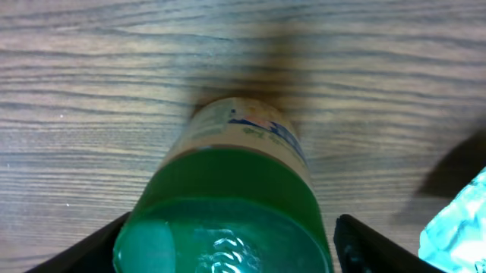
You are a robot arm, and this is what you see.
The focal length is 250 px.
To crop this photo so the green lid at (228, 205) is cut out but the teal packet at (463, 224) stays in, which side should be trimmed: right or left?
left
Dragging the mouse pointer from the green lid at (228, 205) to the teal packet at (463, 224) in this image, which way would it move, left or right?
right
If a ripple spread out evenly in all directions from the camera, which object would it pass second, the teal packet at (463, 224) or the green lid at (228, 205)?
the teal packet
Would the teal packet at (463, 224) need a longer hook than the green lid at (228, 205) to pull it in to the camera?
yes
